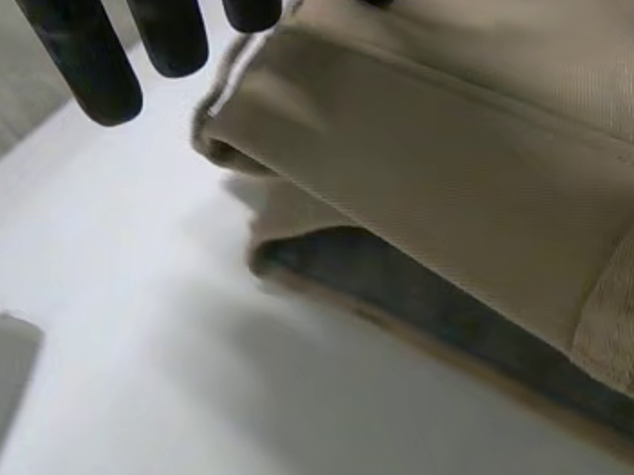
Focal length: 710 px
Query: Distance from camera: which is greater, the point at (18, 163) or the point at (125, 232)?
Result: The point at (18, 163)
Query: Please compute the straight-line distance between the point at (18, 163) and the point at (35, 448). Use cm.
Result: ~36.3 cm
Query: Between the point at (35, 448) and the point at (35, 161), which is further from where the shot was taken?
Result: The point at (35, 161)
